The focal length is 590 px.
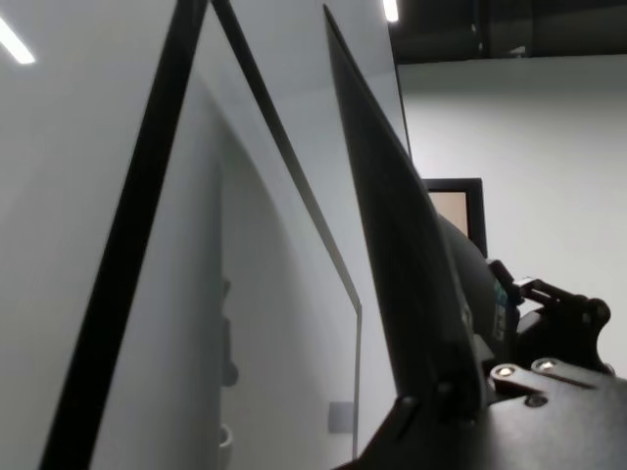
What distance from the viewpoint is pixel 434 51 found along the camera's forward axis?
86.53 inches

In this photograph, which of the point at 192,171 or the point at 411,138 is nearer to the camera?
the point at 192,171

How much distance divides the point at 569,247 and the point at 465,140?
0.508 meters

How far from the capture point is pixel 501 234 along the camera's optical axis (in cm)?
188.1

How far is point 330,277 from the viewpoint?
1.207 feet

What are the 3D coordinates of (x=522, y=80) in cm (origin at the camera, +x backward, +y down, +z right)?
(-214.0, -59.6, 72.7)

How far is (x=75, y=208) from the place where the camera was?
13.6cm

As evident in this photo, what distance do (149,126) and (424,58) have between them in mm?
2209

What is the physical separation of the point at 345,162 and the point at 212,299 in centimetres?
25.2

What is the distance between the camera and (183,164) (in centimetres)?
18.6

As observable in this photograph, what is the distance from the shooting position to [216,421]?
19.9cm

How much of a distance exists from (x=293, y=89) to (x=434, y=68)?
80.89 inches

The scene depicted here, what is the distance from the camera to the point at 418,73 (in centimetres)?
222.7

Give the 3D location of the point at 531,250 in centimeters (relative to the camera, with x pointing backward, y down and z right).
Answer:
(-184.4, 1.2, 65.6)

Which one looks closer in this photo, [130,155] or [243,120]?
[130,155]

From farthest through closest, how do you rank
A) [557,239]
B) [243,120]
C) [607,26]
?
[607,26]
[557,239]
[243,120]

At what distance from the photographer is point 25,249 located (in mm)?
121

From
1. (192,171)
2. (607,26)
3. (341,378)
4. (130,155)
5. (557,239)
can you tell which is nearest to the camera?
(130,155)

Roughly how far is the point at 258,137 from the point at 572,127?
6.604ft

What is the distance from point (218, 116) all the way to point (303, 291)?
121 millimetres

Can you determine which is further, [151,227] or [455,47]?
[455,47]

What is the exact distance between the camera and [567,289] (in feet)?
5.825

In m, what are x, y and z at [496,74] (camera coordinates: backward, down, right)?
(-2.169, -0.626, 0.640)
